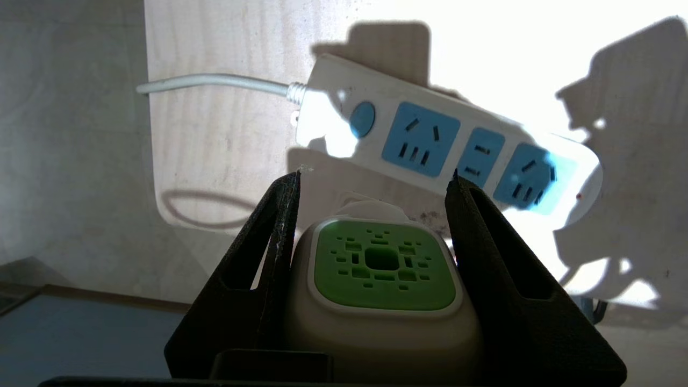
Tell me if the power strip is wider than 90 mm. No
